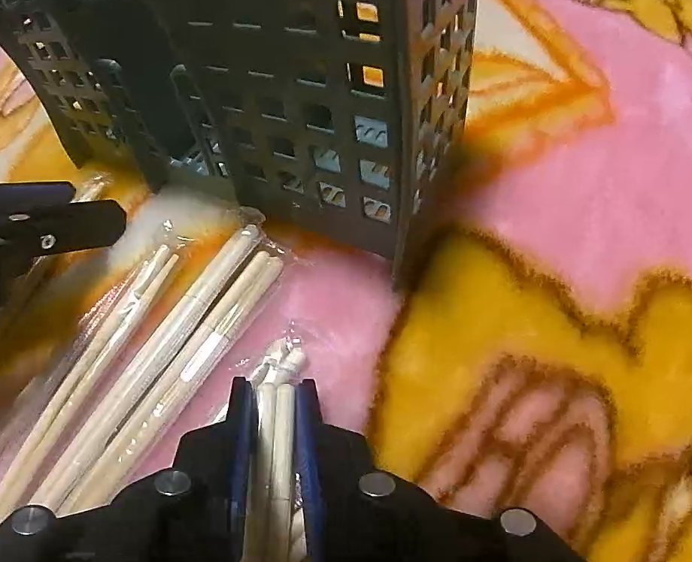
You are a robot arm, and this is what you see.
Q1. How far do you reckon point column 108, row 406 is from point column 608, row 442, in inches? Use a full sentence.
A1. The Euclidean distance from point column 108, row 406 to point column 608, row 442 measures 6.1 inches.

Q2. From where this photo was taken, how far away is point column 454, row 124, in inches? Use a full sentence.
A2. From the viewpoint of this photo, point column 454, row 124 is 5.8 inches away.

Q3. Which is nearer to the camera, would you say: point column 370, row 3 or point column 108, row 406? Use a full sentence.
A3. Between point column 108, row 406 and point column 370, row 3, the nearer to the camera turns out to be point column 370, row 3.

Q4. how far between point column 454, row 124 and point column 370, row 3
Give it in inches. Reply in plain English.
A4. Straight-line distance, point column 454, row 124 to point column 370, row 3: 3.1 inches.

